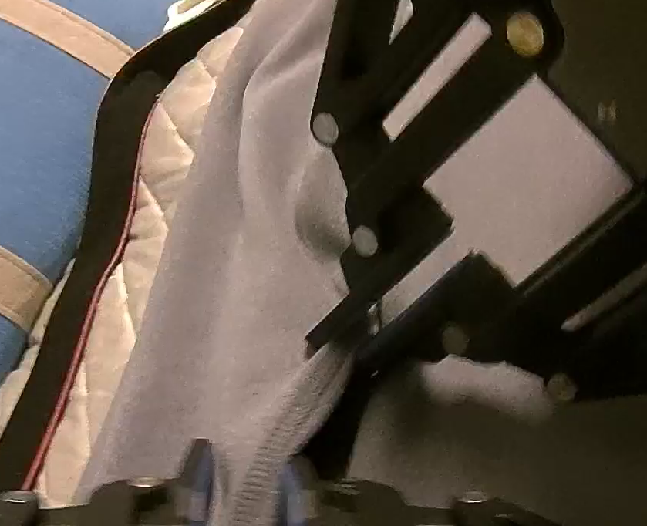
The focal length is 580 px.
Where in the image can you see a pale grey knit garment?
(246,151)

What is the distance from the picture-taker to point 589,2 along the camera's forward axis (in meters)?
0.085

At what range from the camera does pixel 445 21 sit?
0.331ft

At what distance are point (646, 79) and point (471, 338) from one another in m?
0.069

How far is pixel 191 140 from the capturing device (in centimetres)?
37.8

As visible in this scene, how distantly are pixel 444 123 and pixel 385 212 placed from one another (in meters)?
0.029

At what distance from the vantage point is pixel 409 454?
0.477ft

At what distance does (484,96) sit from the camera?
0.337 feet

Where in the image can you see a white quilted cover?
(162, 206)

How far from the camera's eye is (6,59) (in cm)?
40.8

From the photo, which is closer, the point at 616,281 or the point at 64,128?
the point at 616,281

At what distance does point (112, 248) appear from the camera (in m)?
0.373

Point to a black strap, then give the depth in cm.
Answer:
(108, 174), 40.2 cm

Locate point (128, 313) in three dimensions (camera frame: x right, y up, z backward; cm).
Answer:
(-11.7, -2.9, -33.1)

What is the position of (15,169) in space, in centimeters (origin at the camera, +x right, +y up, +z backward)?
(-23.4, 7.8, -39.7)

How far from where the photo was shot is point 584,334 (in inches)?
4.41

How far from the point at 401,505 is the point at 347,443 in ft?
0.191

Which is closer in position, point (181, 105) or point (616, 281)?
point (616, 281)

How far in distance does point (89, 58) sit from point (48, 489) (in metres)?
0.362

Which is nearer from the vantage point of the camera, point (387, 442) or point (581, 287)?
point (581, 287)
